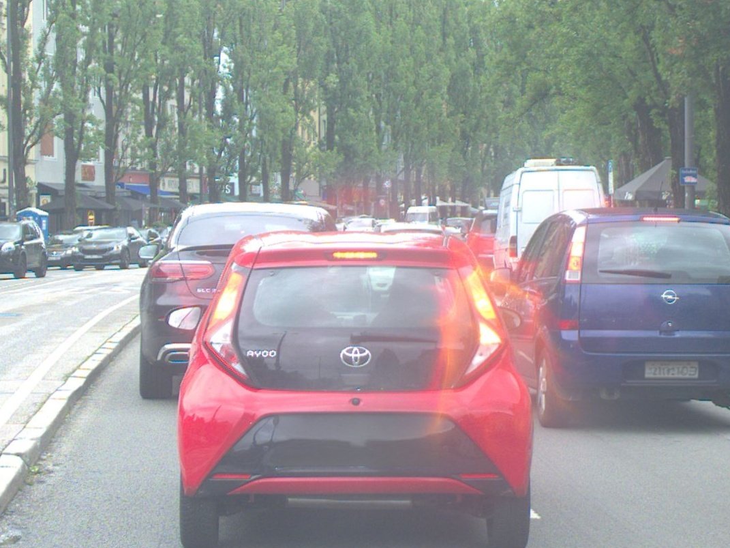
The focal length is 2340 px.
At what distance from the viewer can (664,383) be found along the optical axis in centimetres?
1589

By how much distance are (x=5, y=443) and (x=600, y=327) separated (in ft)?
13.9

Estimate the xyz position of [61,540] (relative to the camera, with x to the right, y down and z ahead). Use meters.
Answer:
(-1.47, 1.28, 11.28)

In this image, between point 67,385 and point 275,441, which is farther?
point 67,385

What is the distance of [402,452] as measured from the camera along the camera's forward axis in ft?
34.0

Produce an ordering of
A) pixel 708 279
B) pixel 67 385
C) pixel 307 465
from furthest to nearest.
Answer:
pixel 67 385 > pixel 708 279 > pixel 307 465

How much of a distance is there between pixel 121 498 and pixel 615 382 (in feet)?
14.9

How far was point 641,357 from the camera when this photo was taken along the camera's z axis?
1623 centimetres

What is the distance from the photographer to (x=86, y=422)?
56.1 ft

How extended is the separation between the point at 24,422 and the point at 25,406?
119 cm

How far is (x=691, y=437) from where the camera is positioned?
1665 cm

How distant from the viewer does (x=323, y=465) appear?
33.7ft

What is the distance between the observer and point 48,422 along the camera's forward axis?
1629 centimetres

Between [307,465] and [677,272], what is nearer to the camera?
[307,465]

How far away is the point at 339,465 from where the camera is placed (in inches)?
406

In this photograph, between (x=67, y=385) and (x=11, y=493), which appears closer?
(x=11, y=493)

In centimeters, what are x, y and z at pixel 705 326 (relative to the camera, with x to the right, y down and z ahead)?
(235, 36, 1623)

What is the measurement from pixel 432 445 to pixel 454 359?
1.29 feet

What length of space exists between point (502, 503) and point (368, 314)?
1.04 meters

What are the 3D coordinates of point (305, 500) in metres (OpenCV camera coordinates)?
(-0.26, 0.99, 10.29)

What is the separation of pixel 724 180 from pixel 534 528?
1861 inches

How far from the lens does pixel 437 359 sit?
10.3 metres

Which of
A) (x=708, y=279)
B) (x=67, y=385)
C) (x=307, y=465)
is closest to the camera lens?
(x=307, y=465)
